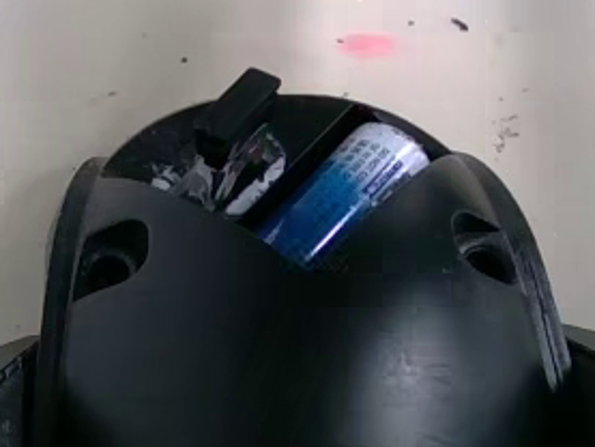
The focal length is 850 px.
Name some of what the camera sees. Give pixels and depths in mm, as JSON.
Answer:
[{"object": "receiver", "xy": [241, 112], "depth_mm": 108}, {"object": "blue battery", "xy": [336, 188], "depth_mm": 99}]

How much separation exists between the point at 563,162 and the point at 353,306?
5.8 cm

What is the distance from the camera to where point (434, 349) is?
8.6 centimetres

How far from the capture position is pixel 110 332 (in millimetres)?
84

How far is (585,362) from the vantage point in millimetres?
89

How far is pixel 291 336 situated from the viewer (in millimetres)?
85

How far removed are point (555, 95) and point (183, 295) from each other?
0.078 meters

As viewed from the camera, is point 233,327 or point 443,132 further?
point 443,132

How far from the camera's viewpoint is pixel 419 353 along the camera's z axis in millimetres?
85

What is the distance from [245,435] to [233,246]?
0.069 ft

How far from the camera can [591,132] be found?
13.5 cm

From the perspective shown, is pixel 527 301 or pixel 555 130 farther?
pixel 555 130

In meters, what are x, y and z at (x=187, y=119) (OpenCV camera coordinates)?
(-0.014, -0.013, 0.110)

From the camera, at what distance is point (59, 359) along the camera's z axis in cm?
8.4

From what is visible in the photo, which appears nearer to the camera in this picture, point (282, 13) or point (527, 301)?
point (527, 301)

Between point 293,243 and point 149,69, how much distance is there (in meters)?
0.051

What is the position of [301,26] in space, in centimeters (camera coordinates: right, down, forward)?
(0.0, -3.2, 14.0)

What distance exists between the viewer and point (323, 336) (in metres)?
0.085
